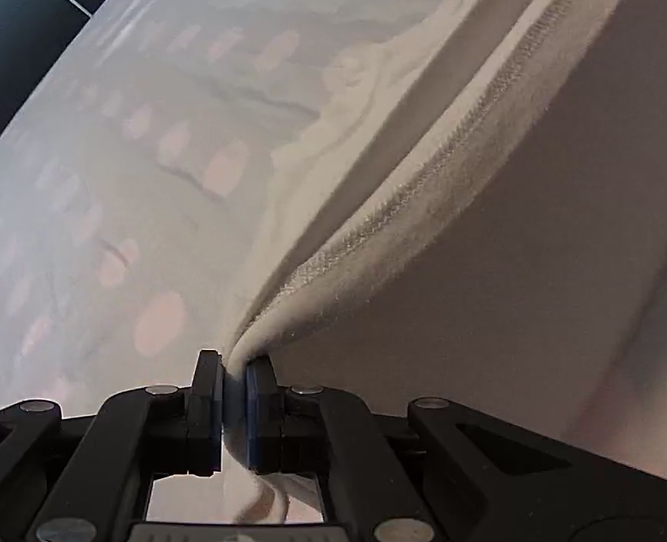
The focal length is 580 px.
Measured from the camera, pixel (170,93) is 31 in away.
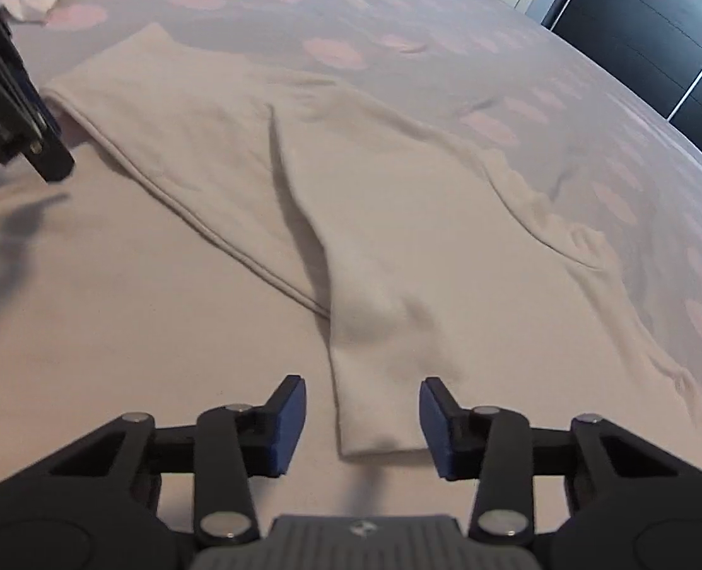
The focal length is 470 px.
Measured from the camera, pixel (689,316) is 16 in away.
